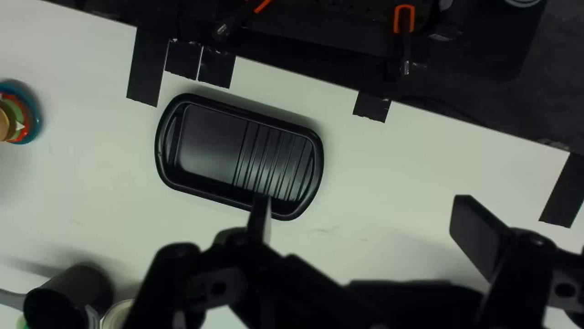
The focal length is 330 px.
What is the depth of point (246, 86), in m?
0.509
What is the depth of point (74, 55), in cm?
51.6
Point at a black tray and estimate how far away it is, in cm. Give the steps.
Location: (234, 153)
Edge pixels: (156, 133), (319, 181)
Span in the image = sqrt((319 - 156)^2 + (181 - 133)^2) = 170 px
Actual span: about 26.1 cm
Depth = focal length * actual span / span in the image = 330 * 26.1 / 170 = 50.7 cm
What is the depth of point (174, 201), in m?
0.566
